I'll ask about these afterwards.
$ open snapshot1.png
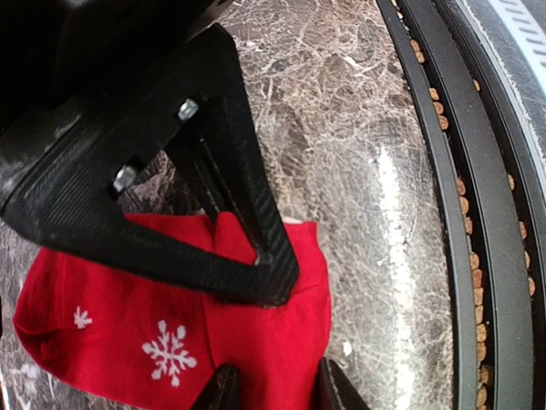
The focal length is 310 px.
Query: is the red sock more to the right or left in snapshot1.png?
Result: left
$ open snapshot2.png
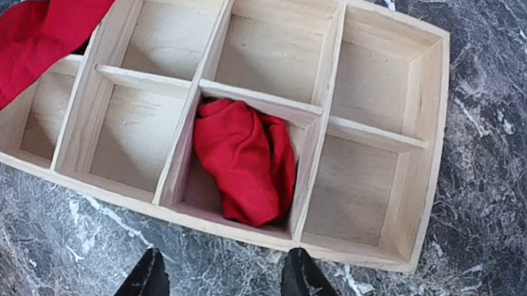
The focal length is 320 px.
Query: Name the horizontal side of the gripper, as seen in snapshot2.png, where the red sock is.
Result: left
